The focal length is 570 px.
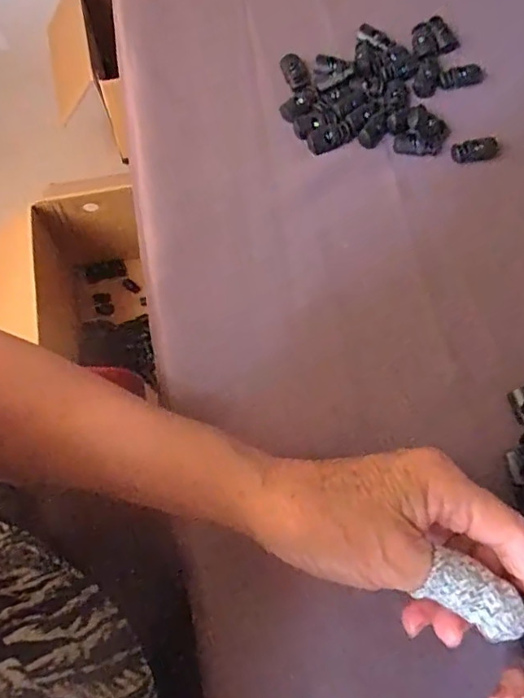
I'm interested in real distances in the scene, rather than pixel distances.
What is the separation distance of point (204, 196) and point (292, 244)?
0.251 feet

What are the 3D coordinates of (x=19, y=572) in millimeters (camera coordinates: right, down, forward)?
(-134, 124, 312)

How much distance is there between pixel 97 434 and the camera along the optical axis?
267 millimetres

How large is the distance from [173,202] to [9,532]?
228mm

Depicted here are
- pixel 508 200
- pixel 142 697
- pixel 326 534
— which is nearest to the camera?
pixel 326 534

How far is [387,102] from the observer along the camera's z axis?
1.283 feet

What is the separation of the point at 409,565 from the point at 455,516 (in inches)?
1.21

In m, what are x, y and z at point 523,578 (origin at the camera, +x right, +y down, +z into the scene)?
(0.110, 0.097, 0.242)

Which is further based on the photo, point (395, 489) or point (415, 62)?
point (415, 62)

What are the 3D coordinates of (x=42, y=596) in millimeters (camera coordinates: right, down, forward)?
(-120, 136, 309)

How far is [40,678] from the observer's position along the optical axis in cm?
26.7

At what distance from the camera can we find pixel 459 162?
0.383 metres

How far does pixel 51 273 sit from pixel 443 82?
651 mm

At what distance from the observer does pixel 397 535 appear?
0.769 ft

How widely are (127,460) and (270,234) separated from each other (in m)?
0.167

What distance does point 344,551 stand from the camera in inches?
9.18

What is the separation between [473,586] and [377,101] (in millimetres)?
309

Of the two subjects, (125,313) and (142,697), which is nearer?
(142,697)

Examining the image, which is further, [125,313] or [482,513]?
[125,313]

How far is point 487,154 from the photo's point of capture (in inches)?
15.10

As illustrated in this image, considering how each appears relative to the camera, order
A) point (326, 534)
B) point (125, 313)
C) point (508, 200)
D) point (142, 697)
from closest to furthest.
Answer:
point (326, 534) < point (142, 697) < point (508, 200) < point (125, 313)

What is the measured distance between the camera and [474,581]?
236mm

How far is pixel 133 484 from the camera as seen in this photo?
269 millimetres
